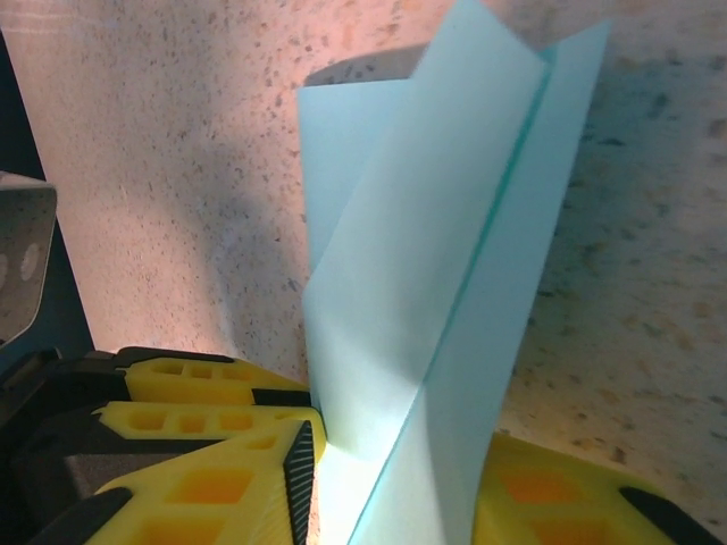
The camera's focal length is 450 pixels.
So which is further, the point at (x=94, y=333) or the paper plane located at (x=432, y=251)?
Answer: point at (x=94, y=333)
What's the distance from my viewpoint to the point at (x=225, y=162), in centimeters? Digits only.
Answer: 16.6
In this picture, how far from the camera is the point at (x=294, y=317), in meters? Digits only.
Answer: 0.156
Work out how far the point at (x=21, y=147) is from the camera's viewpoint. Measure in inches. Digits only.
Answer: 20.6
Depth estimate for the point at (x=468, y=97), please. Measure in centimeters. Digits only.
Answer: 7.9
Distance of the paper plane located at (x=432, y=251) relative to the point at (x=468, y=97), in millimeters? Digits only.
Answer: 29
